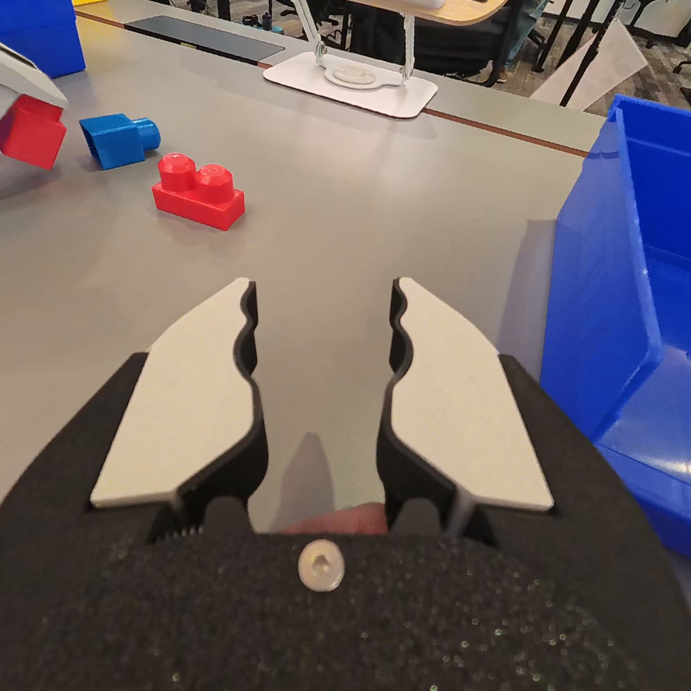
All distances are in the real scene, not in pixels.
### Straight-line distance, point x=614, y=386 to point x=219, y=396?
about 13.0 cm

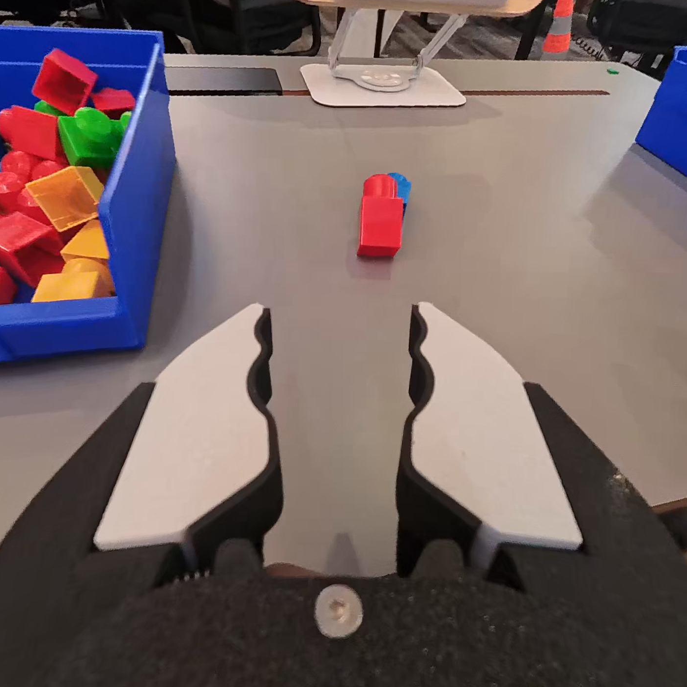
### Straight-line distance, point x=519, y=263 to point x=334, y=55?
about 42.8 cm

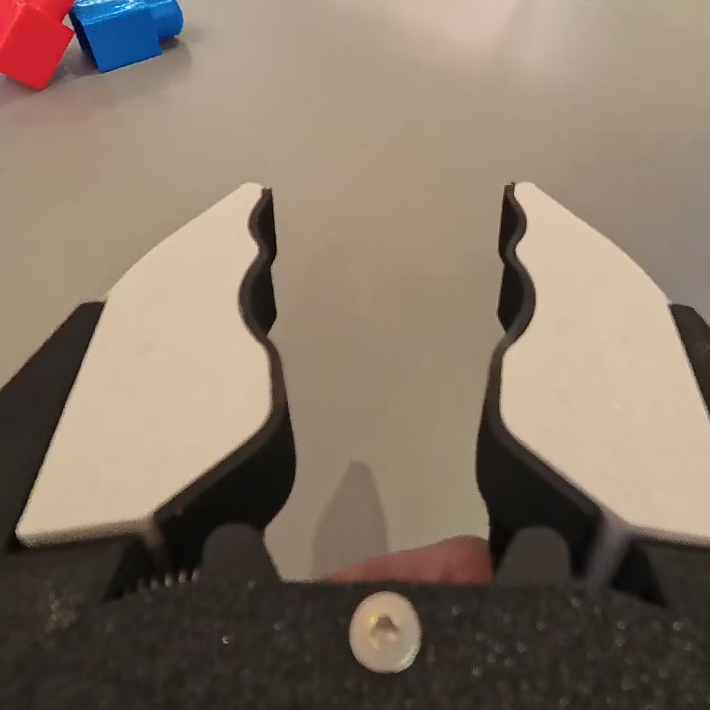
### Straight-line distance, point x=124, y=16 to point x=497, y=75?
about 22.2 cm

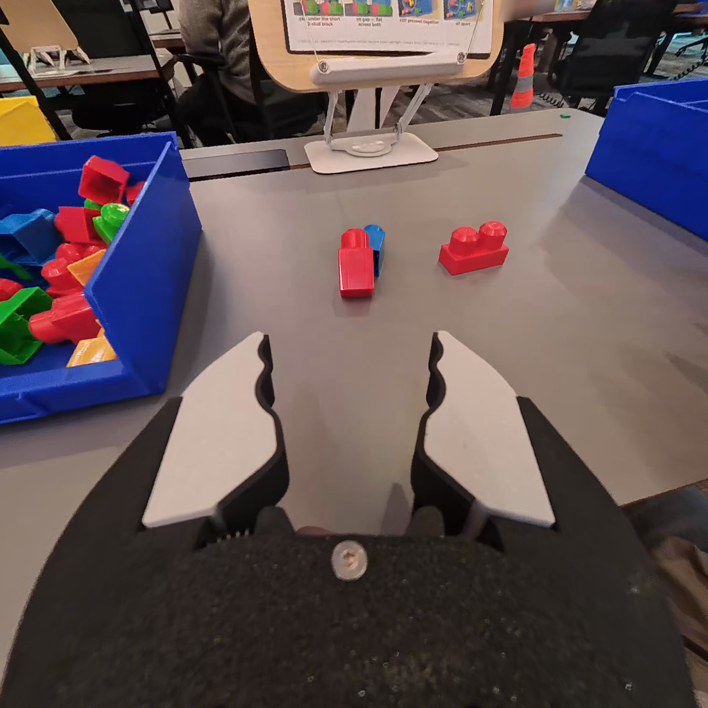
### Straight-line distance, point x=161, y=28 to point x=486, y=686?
about 456.9 cm

